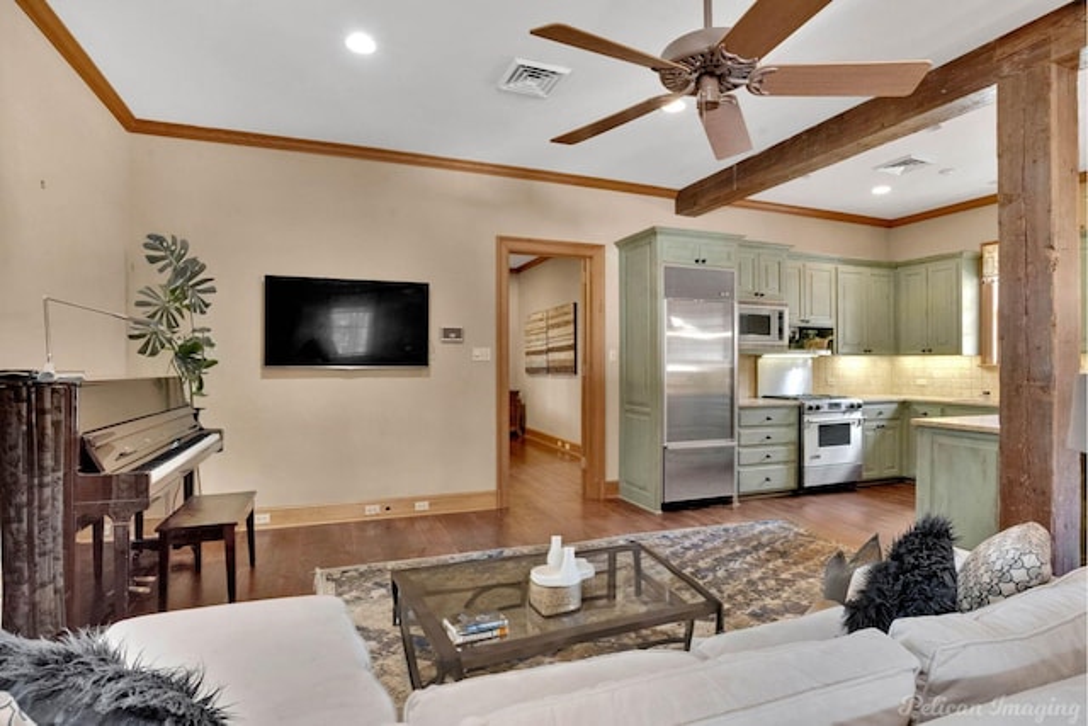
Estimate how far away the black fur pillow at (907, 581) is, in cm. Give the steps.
Edge pixels: (927, 515), (927, 616)
Physical size ≈ 21.9 cm
Apparent size = 616 - 515 = 101 px
Focal length ≈ 560 px
Distance from the camera = focal length · physical size / apparent size = 560 · 21.9 / 101 = 121.4 cm
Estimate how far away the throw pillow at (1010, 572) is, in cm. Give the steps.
Edge pixels: (958, 582), (1050, 546)
Physical size ≈ 23.4 cm
Apparent size = √((1050 - 958)² + (582 - 546)²) = 99 px
Distance from the camera = focal length · physical size / apparent size = 560 · 23.4 / 99 = 132.4 cm
